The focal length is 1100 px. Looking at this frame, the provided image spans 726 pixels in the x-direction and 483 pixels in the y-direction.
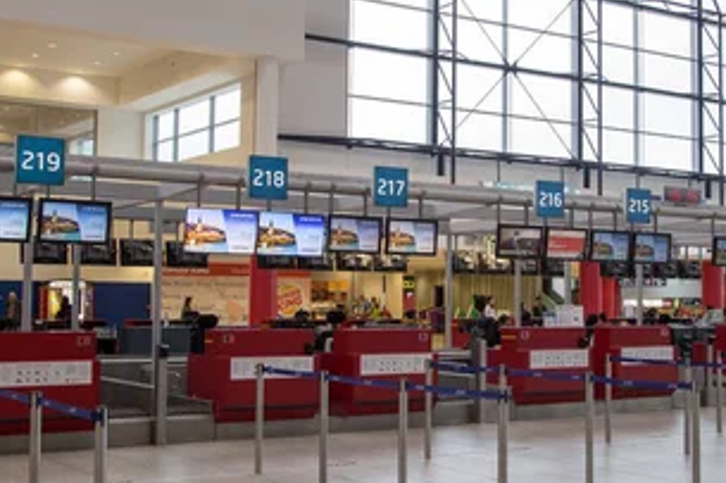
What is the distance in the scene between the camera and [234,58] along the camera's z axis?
23837mm

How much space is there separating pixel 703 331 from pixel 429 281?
14080 mm

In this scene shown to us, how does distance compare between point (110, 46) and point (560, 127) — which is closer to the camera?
point (110, 46)

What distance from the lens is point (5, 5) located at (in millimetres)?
21066

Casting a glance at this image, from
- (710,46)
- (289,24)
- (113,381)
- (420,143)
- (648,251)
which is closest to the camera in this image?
(113,381)

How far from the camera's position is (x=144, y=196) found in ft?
58.3

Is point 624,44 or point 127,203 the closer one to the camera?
point 127,203

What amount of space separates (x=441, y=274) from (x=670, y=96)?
880 cm

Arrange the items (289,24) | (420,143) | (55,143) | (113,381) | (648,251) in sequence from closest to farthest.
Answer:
(55,143) < (113,381) < (648,251) < (289,24) < (420,143)

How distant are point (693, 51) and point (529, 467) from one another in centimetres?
2490

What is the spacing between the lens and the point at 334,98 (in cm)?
2677

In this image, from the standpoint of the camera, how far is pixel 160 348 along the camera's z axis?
43.3 feet

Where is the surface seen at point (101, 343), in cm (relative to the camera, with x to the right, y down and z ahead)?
(-413, 162, 1803)

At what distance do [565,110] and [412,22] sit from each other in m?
5.39

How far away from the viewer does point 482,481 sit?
988 centimetres

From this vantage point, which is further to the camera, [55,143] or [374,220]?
[374,220]

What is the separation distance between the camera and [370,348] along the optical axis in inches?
573

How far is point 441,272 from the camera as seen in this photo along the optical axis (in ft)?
110

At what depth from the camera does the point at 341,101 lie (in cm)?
2684

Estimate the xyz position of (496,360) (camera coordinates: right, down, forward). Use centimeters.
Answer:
(195, 174, 1601)

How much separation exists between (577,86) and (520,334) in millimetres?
16368

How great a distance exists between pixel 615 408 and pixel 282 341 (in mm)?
5607

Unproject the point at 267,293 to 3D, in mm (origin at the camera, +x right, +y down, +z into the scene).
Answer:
(-1931, 1068, 22903)
